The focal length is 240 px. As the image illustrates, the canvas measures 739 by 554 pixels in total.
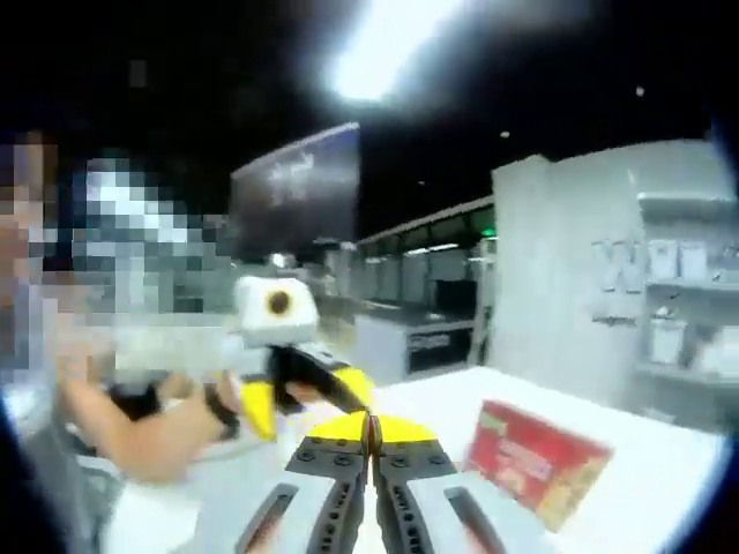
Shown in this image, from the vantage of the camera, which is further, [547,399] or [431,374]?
[431,374]

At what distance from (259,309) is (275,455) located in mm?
356

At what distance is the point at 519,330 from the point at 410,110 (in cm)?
239.7

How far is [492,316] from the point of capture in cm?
245.5

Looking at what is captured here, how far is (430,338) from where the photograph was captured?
2.315 meters

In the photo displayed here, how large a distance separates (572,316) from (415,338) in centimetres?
163.2

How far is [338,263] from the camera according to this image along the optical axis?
585.7 cm

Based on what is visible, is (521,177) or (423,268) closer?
(521,177)

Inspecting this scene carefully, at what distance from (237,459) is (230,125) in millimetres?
2776

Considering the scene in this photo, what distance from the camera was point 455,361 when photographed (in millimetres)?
2456

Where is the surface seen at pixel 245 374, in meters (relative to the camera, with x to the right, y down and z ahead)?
(-0.097, 0.059, 0.163)

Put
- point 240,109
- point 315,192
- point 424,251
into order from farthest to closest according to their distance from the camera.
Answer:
point 424,251
point 240,109
point 315,192

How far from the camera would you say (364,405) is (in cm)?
14.7

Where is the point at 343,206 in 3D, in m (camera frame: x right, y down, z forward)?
(-0.067, -0.217, 0.542)

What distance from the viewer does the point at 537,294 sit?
2004mm

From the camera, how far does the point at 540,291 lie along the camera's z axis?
1966 millimetres

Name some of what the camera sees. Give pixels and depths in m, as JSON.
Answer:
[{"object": "red Nescafe box", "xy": [534, 455], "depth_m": 0.236}]

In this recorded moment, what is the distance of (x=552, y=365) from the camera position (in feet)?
6.317
